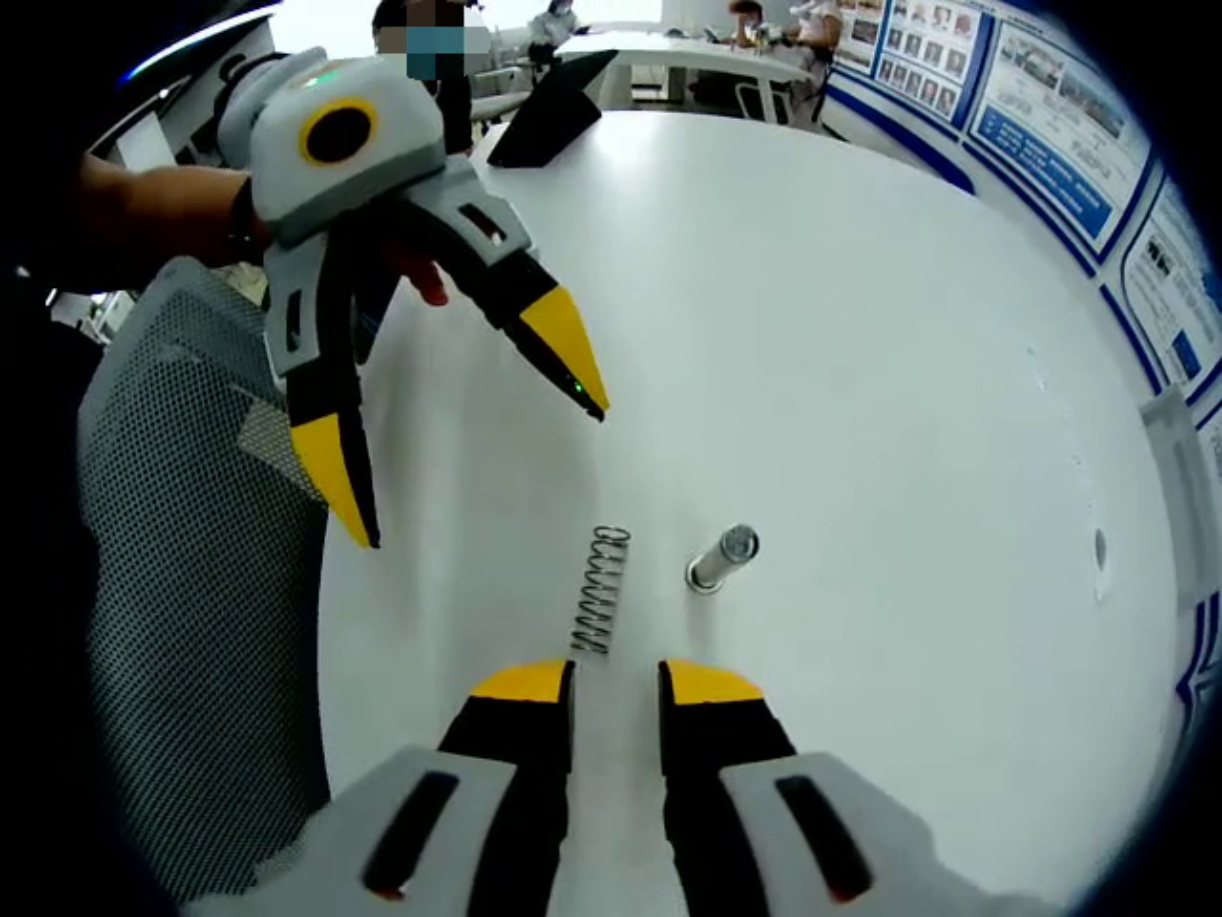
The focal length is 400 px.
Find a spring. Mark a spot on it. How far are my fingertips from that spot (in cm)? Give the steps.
Where the fingertips would meet: pixel (630, 656), depth ≈ 12.5 cm
Spring: pixel (608, 549), depth ≈ 16.7 cm
Forward = object depth - fingertip depth = 16.7 - 12.5 = 4.2 cm
Right of the fingertips ≈ -0.8 cm
Down from the fingertips ≈ -2.9 cm
Distance = sqrt(forward^2 + right^2 + down^2) = sqrt(4.2^2 + (-0.8)^2 + (-2.9)^2) = 5.2 cm
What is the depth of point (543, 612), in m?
0.157
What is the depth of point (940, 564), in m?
0.158
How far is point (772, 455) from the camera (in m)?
0.185
